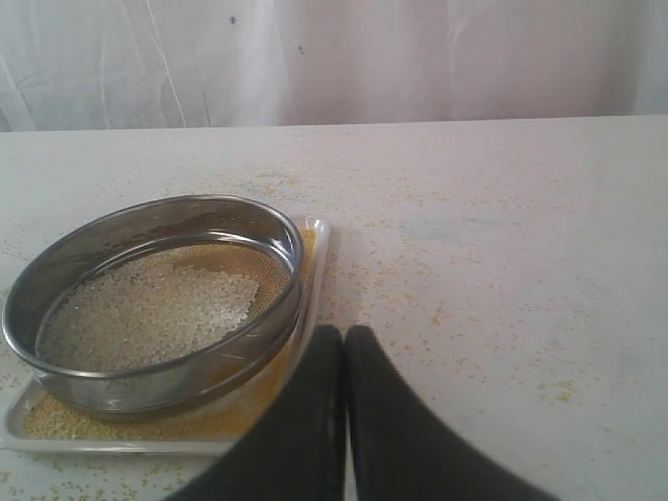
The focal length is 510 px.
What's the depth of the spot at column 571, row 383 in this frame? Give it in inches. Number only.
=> 12.5
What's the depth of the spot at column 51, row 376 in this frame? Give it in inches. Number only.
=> 12.2
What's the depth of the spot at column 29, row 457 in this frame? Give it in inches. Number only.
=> 12.3
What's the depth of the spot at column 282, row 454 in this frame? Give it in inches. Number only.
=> 2.7
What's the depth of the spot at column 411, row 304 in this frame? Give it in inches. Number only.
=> 15.6
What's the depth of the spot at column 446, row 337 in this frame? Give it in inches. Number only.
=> 14.3
